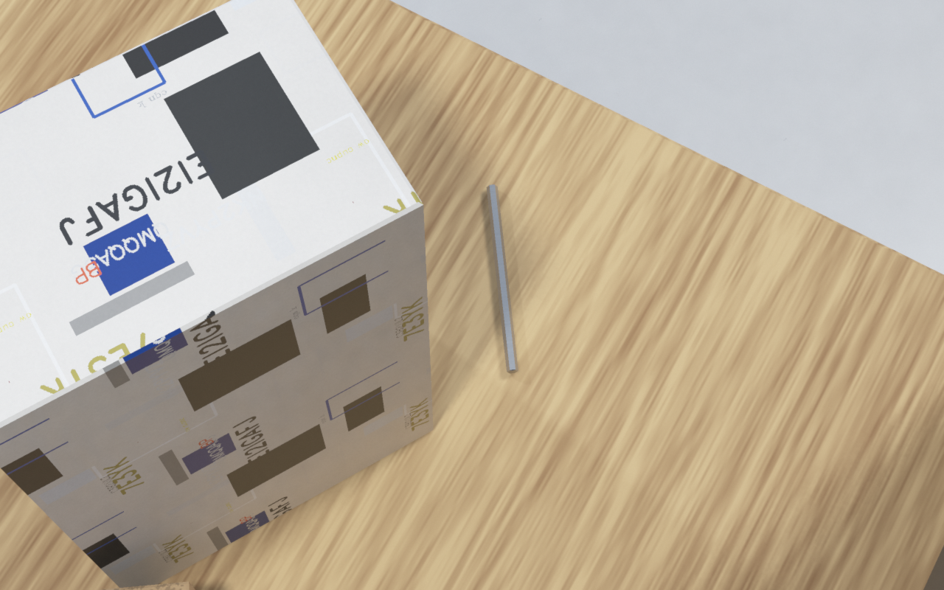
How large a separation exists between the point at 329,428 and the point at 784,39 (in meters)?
1.28

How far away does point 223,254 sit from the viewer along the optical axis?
1.082ft

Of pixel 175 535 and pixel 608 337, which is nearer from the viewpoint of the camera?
pixel 175 535

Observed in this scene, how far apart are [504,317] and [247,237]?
178 mm

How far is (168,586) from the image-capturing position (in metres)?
0.42

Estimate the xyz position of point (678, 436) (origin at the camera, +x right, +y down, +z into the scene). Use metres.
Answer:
(0.064, 0.043, 0.489)

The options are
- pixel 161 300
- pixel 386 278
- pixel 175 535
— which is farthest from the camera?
pixel 175 535

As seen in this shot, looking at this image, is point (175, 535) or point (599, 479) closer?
point (175, 535)

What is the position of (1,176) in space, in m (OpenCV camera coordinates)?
(-0.099, -0.025, 0.336)

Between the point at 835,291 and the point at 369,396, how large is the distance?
167 mm

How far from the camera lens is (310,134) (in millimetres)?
340

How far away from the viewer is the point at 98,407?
0.33m

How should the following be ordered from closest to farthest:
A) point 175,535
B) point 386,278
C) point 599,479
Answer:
point 386,278 < point 175,535 < point 599,479

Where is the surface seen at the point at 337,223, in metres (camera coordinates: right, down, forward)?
(-0.028, -0.015, 0.333)

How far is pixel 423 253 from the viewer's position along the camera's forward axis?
14.13 inches

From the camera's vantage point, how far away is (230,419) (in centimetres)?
38.3

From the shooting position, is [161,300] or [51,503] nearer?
[161,300]

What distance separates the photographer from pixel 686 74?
1606 mm

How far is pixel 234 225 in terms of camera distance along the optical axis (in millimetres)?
332

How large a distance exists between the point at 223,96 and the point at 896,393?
9.86 inches

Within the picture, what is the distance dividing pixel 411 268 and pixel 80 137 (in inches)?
3.10

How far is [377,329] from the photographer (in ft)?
1.26

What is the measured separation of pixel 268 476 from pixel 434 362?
0.08m
